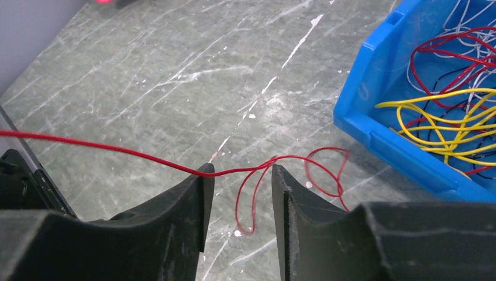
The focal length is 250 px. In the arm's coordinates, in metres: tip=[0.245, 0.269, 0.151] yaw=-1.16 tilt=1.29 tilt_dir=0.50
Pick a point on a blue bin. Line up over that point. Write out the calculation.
Blue bin: pixel (376, 85)
Where the gripper would land: (286, 207)
Error right in the image ≈ 0.101 m
Error up in the image ≈ 0.100 m
Image right, in the arm's axes = (cos(yaw), sin(yaw)) = (cos(-1.16), sin(-1.16)) = (0.399, -0.917)
Image up, in the arm's axes = (-sin(yaw), cos(yaw)) = (0.917, 0.399)
Move = error right · image right + error up · image up = 0.101 · (0.399, -0.917) + 0.100 · (0.917, 0.399) = (0.132, -0.053) m
New position = tip + move = (0.245, 0.269) + (0.132, -0.053) = (0.377, 0.216) m
Length of the move = √(0.132² + (-0.053)²) = 0.142 m
Lined up before the move (within 0.02 m)? 0.142 ≥ 0.02, so no
